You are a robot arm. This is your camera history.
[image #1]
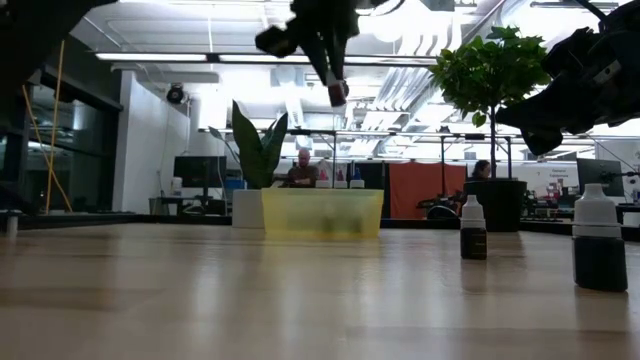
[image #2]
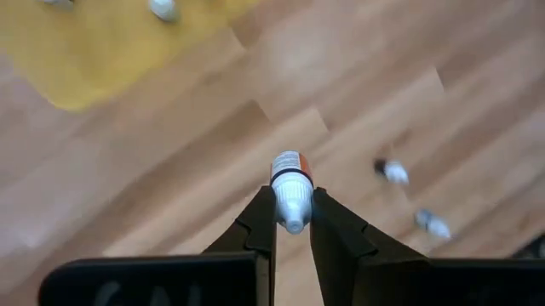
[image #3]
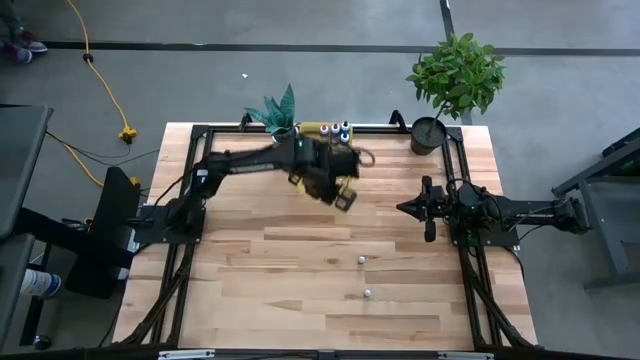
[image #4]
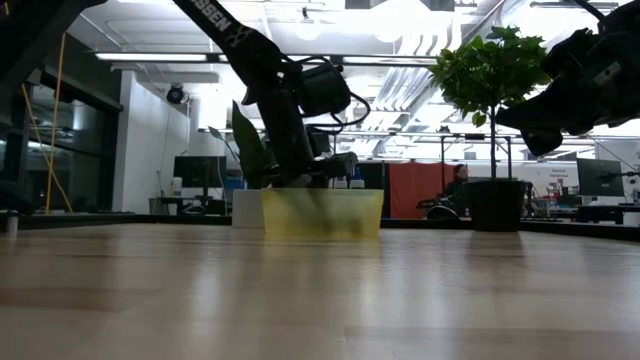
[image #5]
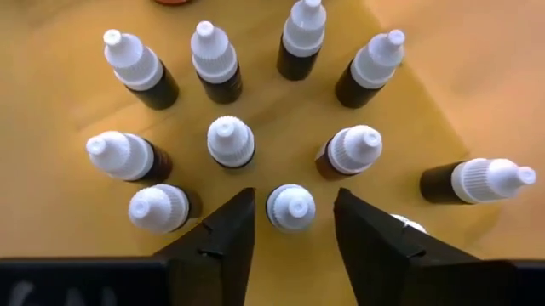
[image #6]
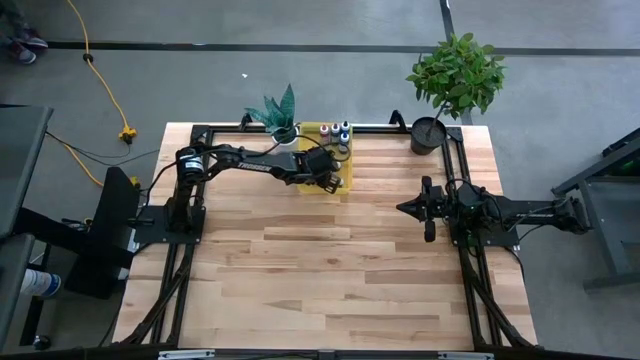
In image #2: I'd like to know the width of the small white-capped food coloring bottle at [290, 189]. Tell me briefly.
Close to 1.4cm.
